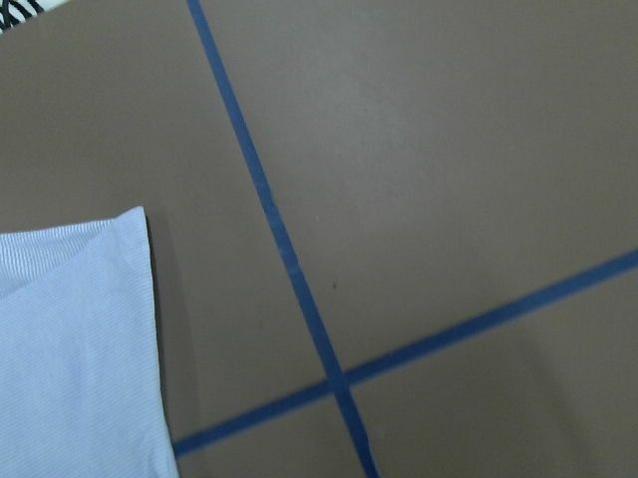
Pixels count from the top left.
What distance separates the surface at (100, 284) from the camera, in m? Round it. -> 0.32 m from the camera.
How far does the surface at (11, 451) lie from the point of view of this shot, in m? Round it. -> Around 0.31 m.
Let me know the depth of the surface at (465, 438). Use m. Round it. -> Depth: 0.26 m.
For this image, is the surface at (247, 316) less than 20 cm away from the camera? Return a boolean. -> False
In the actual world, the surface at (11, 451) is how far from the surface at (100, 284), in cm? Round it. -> Estimated: 12 cm.
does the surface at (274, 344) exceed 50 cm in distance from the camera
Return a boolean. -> False
